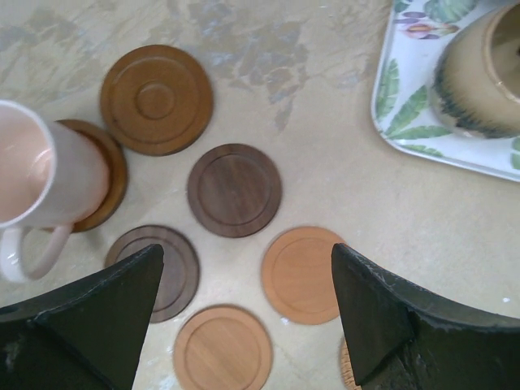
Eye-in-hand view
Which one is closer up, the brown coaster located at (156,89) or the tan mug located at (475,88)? The tan mug is in front.
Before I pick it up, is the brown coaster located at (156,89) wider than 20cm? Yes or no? No
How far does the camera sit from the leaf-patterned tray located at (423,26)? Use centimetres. Around 31.6cm.
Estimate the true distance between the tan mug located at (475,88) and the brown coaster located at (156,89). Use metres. That's roughly 0.272m.
